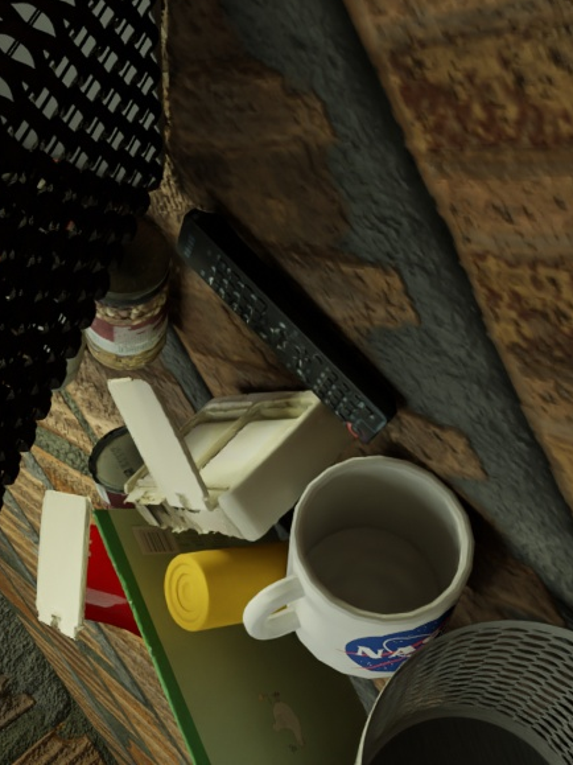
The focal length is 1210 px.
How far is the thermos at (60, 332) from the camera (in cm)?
92.2
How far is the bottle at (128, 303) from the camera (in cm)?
77.0
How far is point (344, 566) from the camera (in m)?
0.602
